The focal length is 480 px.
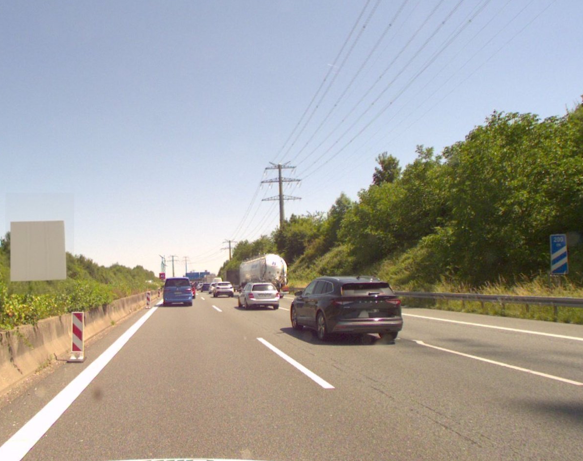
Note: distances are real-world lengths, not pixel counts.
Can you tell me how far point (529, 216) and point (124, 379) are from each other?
86.5ft

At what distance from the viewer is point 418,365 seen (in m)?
8.84

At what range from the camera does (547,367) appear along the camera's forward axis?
9039mm

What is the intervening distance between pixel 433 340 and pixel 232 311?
13.1 meters

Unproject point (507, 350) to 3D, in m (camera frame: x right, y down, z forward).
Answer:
(4.20, 2.49, 11.06)

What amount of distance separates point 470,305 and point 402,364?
15729 mm

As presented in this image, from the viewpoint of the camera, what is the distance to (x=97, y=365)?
797cm

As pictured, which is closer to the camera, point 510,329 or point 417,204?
point 510,329

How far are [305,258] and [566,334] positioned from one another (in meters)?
63.3

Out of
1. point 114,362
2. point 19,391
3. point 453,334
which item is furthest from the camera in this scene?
point 453,334

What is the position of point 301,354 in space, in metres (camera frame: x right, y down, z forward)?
(0.12, 2.52, 9.95)

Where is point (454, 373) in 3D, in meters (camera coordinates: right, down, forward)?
(2.44, 2.27, 8.29)

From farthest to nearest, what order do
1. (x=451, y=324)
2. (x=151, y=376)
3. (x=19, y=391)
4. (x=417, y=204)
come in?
(x=417, y=204)
(x=451, y=324)
(x=151, y=376)
(x=19, y=391)

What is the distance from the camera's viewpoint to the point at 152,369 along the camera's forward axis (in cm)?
783

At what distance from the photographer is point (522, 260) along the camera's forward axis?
1082 inches

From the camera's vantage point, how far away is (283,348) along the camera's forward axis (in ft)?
35.6

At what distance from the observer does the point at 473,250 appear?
2808 cm

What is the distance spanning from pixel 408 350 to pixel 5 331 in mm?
8102

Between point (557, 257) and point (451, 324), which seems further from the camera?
point (557, 257)

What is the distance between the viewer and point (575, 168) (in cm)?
2556

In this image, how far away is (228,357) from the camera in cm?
932

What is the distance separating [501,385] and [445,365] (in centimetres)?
155

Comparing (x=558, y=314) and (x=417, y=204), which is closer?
(x=558, y=314)
